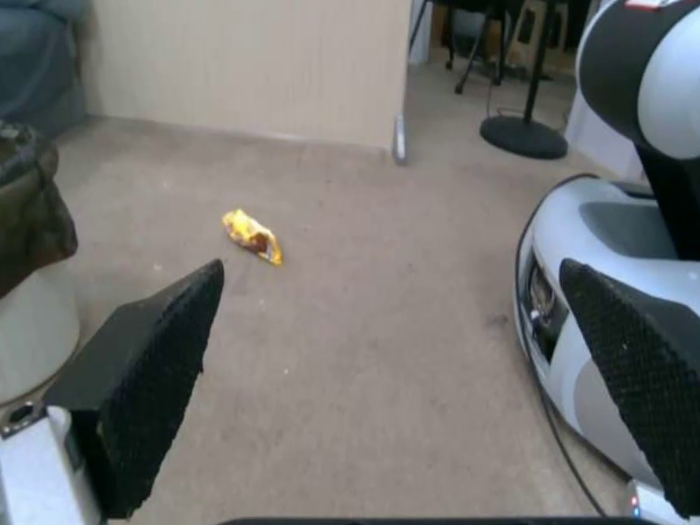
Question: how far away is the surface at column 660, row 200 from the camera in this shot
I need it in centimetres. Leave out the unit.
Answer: 65.5

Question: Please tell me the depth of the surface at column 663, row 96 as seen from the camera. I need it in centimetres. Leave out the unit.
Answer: 49.2

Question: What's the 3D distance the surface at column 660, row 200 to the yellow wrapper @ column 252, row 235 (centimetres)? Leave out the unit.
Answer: 87.6

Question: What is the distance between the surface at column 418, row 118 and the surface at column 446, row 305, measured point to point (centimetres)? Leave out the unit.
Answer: 131.7

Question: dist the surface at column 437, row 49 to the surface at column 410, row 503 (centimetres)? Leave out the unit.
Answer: 351.8

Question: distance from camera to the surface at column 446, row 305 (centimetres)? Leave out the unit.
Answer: 88.8

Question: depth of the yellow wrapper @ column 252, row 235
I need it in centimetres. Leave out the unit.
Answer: 100.5

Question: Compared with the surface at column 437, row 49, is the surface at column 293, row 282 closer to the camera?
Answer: Yep.

